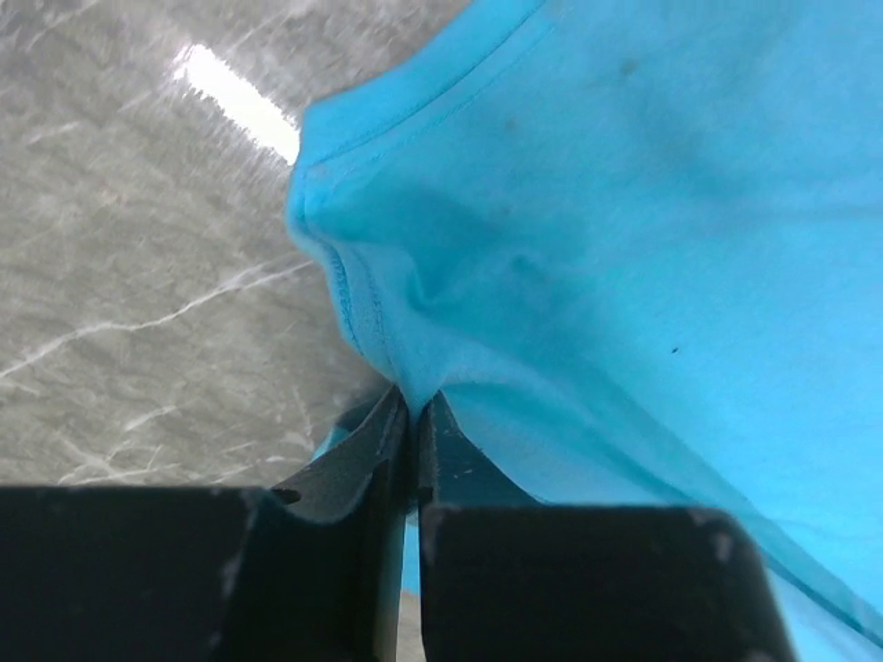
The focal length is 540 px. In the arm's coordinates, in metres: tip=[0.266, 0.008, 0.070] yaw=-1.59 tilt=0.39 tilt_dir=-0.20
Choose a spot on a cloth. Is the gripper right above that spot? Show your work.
Cloth: at (593, 221)
Going straight down, the gripper lands at: (414, 315)
Gap right in the image ≈ 0.063 m
Gap up in the image ≈ 0.032 m
Image right, in the arm's axes = (cos(yaw), sin(yaw)) = (cos(-1.59), sin(-1.59)) = (-0.019, -1.000)
Image up, in the arm's axes = (-sin(yaw), cos(yaw)) = (1.000, -0.019)
Move = gap right × image right + gap up × image up = 0.063 × (-0.019, -1.000) + 0.032 × (1.000, -0.019) = (0.031, -0.064) m
Target = tip + move = (0.266, 0.008) + (0.031, -0.064) = (0.297, -0.056) m
Distance to move = √(0.031² + (-0.064)²) = 0.071 m
Lined up (within 0.02 m)? 0.071 ≥ 0.02, so no
